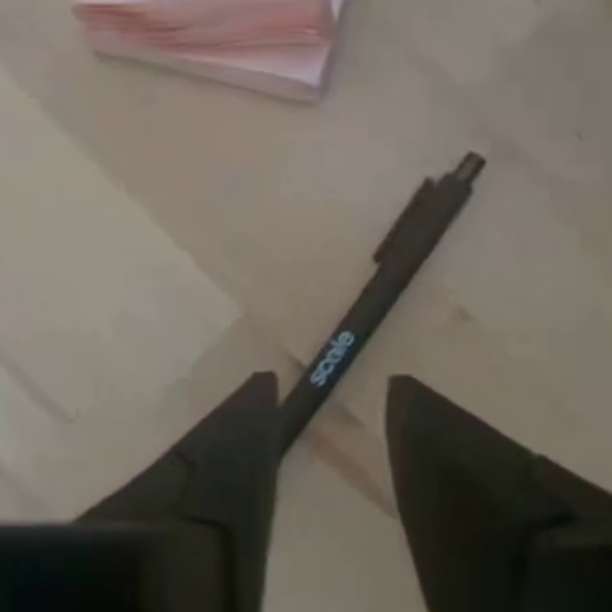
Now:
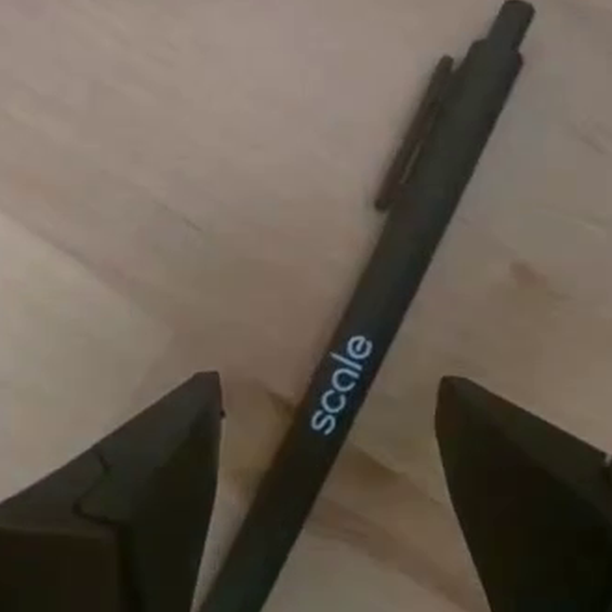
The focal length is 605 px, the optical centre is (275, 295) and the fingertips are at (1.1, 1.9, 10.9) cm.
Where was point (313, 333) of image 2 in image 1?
[323, 326]
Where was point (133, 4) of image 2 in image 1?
[251, 121]
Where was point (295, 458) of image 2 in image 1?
[299, 397]
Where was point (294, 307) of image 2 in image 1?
[317, 308]
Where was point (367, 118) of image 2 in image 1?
[377, 206]
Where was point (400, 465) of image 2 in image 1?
[363, 418]
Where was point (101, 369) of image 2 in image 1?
[197, 325]
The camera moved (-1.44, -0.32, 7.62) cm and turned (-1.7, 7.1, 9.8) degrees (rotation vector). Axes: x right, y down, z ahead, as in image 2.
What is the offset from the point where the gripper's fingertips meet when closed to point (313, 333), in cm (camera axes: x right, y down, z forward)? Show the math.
Match in image 1: (323, 326)
Lens distortion: small
Without the rotation = (323, 326) rotated by (1.7, -7.1, -9.8) degrees = (251, 306)
Disparity in x = 251 - 313 = -62 px
Pixels from centre = 251 - 275 = -24 px
Depth = (focal length × move right - pixels from centre × move ahead) / disparity = (605 × (-1.44) - (-24) × 7.62) / (-62) = (-871.2 - (-182.88)) / (-62) = -688.32 / (-62) = 11.1 cm
Right of the camera = (x - centre x) × depth / focal length = (313 - 275) × 11.1 / 605 = 0.7 cm
Down from the camera = (y - centre y) × depth / focal length = (333 - 295) × 11.1 / 605 = 0.7 cm
From the fingertips = (right, down, depth) - fingertips = (0.7, 0.7, 11.1) - (1.1, 1.9, 10.9) = (-0.4, -1.2, 0.2) cm
Would the fingertips close on that exact spot? maybe
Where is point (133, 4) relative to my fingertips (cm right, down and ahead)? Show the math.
Match in image 1: (251, 121)
Lens distortion: small
Without the rotation = (251, 121) rotated by (1.7, -7.1, -9.8) degrees = (143, 112)
Disparity in y = 112 - 4 = 108 px
Pixels from centre = 112 - 295 = -183 px
Depth = (focal length × move down - pixels from centre × move ahead) / disparity = (605 × (-0.32) - (-183) × 7.62) / 108 = (-193.6 - (-1394.46)) / 108 = 1200.86 / 108 = 11.1 cm
Right of the camera = (x - centre x) × depth / focal length = (133 - 275) × 11.1 / 605 = -2.6 cm
Down from the camera = (y - centre y) × depth / focal length = (4 - 295) × 11.1 / 605 = -5.3 cm
From the fingertips = (right, down, depth) - fingertips = (-2.6, -5.3, 11.1) - (1.1, 1.9, 10.9) = (-3.7, -7.2, 0.2) cm
Would the fingertips close on that exact spot? no
